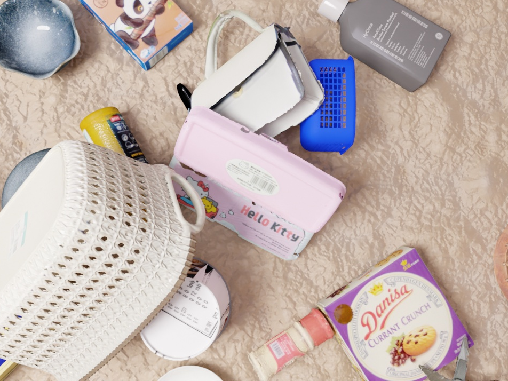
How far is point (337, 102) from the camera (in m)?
0.60
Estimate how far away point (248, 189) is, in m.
0.57
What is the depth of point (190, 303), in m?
0.51
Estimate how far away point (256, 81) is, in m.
0.56
